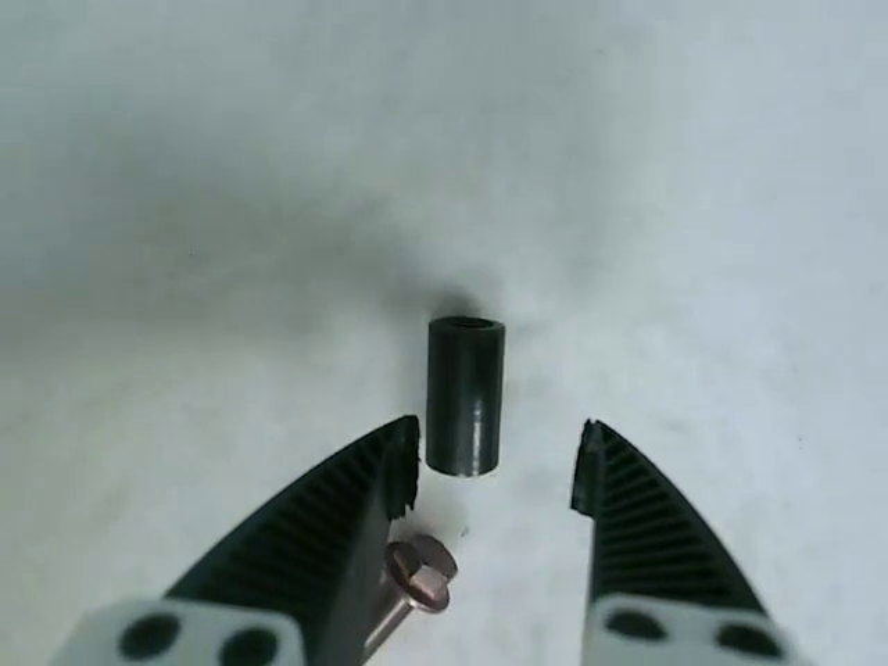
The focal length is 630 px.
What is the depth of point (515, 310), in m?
0.164
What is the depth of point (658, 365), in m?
0.174
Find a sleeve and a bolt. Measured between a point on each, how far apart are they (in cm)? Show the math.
Sleeve: at (465, 396), depth ≈ 14.4 cm
Bolt: at (418, 575), depth ≈ 15.8 cm
Gap across the image ≈ 4.7 cm
Depth gap = 15.8 - 14.4 = 1.4 cm
Distance = sqrt(gap across the image^2 + depth gap^2) = sqrt(4.7^2 + 1.4^2) = 4.9 cm
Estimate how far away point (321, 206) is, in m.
0.150
